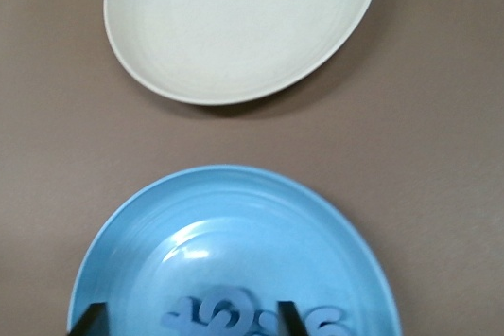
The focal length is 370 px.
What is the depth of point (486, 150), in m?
0.213
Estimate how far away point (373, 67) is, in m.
0.242
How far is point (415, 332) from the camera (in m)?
0.207
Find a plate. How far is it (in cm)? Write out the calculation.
Pixel: (211, 27)
Edge pixels: (106, 28), (355, 28)
Size in the image = 355 - 106 = 249 px
Real size: about 18.2 cm
Distance from the camera = focal length * real size / size in the image = 370 * 18.2 / 249 = 27.0 cm
